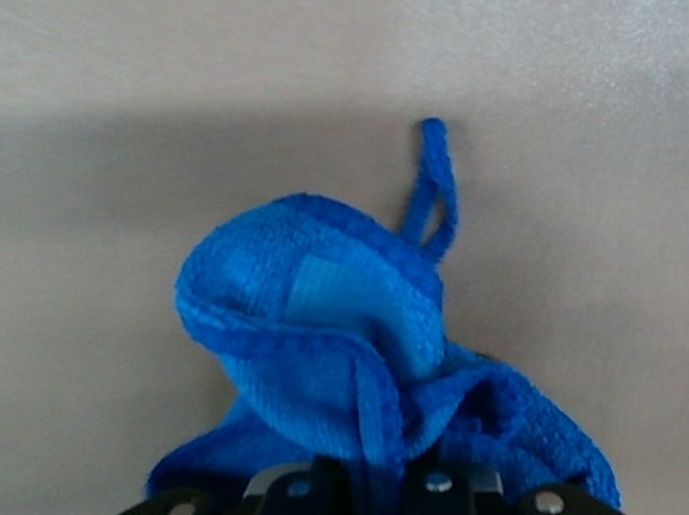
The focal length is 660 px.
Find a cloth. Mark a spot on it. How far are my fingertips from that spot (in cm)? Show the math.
Where the fingertips would meet: pixel (384, 432), depth ≈ 16.4 cm
Cloth: pixel (315, 305), depth ≈ 12.4 cm
Ahead = object depth - fingertip depth = 12.4 - 16.4 = -4.0 cm
Right of the fingertips ≈ -1.0 cm
Down from the fingertips ≈ -3.9 cm
Distance = sqrt(ahead^2 + right^2 + down^2) = sqrt((-4.0)^2 + (-1.0)^2 + (-3.9)^2) = 5.7 cm
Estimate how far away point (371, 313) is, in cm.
12.3
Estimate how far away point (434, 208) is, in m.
0.163
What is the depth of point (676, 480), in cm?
17.6
